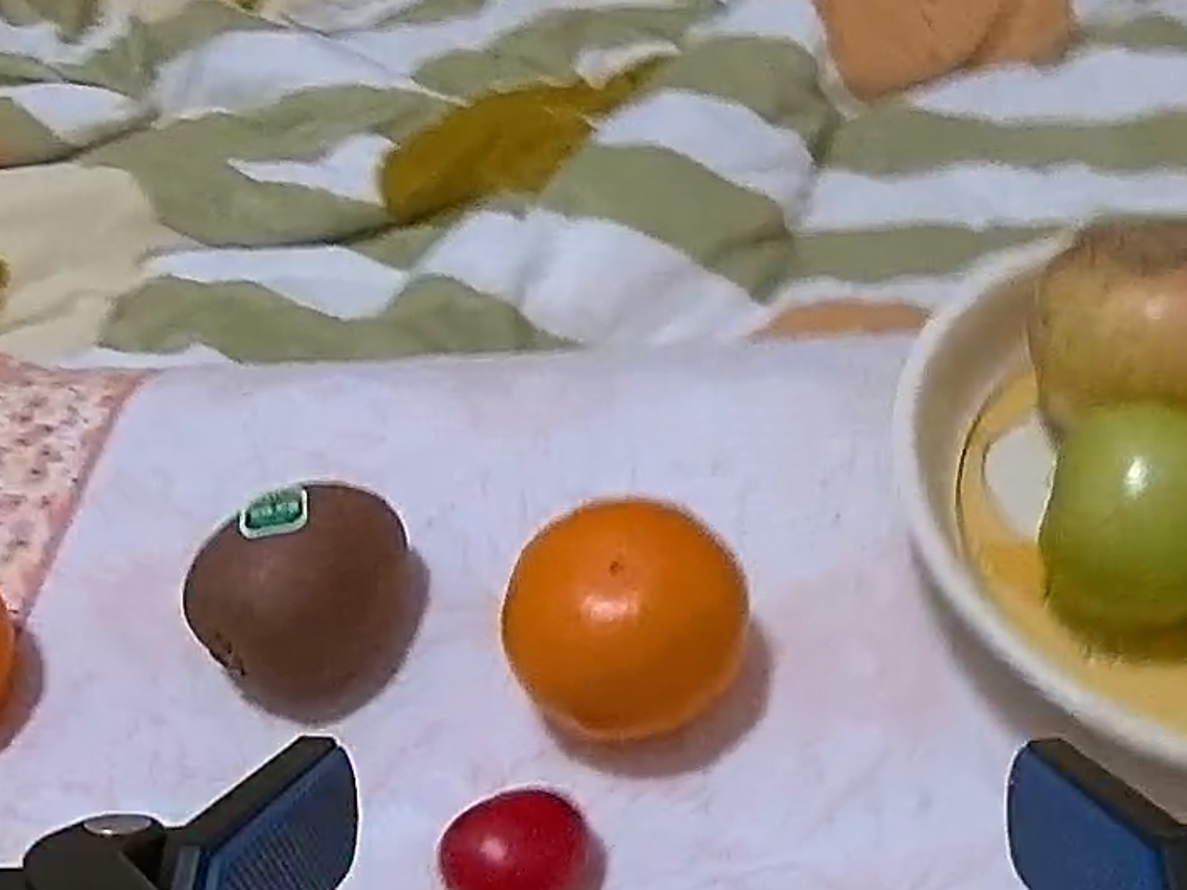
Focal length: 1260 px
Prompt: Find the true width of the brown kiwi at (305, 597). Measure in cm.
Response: 6.3cm

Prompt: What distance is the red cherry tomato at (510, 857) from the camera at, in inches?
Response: 10.3in

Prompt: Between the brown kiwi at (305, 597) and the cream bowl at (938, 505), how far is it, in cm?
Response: 16.1cm

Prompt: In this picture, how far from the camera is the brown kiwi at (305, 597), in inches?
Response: 11.9in

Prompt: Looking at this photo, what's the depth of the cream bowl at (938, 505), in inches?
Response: 12.5in

